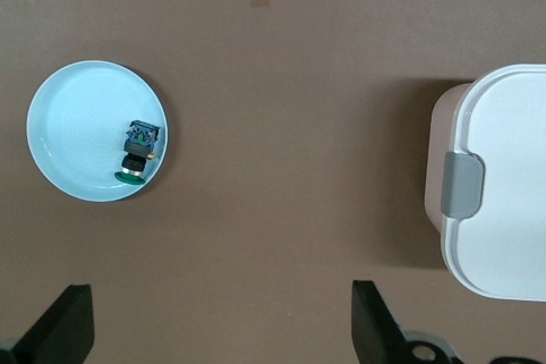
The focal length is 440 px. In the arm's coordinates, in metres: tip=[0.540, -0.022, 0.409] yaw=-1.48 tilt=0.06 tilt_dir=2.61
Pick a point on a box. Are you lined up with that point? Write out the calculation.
Box: at (532, 175)
Where the gripper would land: (256, 127)
Error right in the image ≈ 0.276 m
Error up in the image ≈ -0.028 m
Image right, in the arm's axes = (cos(yaw), sin(yaw)) = (cos(-1.48), sin(-1.48)) = (0.091, -0.996)
Image up, in the arm's axes = (-sin(yaw), cos(yaw)) = (0.996, 0.091)
Move = error right × image right + error up × image up = 0.276 × (0.091, -0.996) + (-0.028) × (0.996, 0.091) = (-0.003, -0.277) m
Goal = tip + move = (0.540, -0.022) + (-0.003, -0.277) = (0.537, -0.299) m
Distance to move = √((-0.003)² + (-0.277)²) = 0.277 m
Lined up (within 0.02 m)? 0.277 ≥ 0.02, so no
